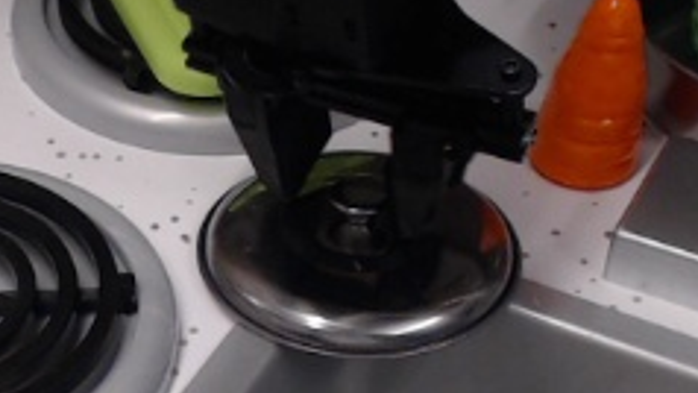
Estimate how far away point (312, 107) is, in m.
0.513
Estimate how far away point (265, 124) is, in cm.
49.3
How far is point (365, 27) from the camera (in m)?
0.444
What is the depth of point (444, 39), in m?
0.456
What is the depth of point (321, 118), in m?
0.522
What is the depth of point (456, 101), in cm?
45.8
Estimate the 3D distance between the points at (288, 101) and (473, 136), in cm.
5.7
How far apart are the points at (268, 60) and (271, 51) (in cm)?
0.2
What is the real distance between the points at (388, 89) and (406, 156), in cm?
1.9
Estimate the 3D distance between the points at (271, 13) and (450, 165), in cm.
6.2
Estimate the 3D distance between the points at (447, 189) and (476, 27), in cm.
4.4
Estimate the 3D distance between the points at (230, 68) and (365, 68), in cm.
4.4
